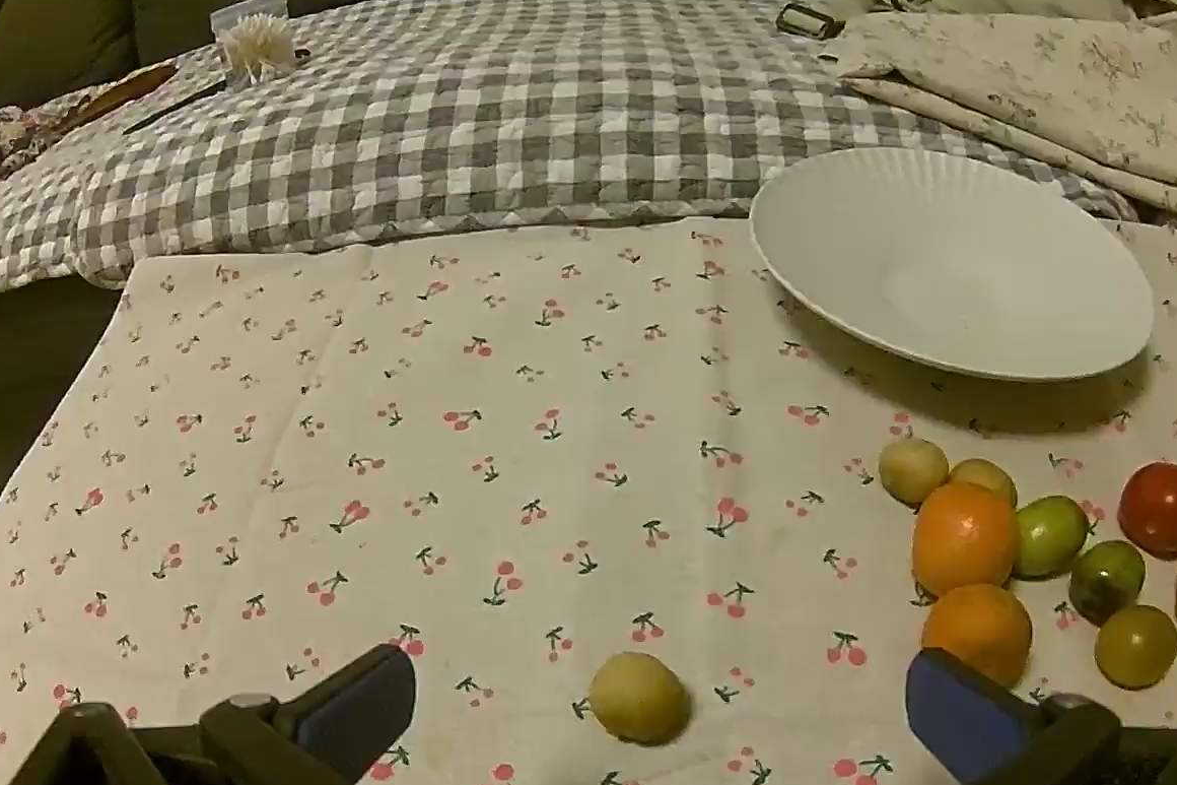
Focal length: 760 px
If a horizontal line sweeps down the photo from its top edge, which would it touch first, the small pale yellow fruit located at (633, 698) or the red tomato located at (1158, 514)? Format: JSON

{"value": "the red tomato"}

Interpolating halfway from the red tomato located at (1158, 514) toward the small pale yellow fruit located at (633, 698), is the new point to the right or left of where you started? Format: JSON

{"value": "left"}

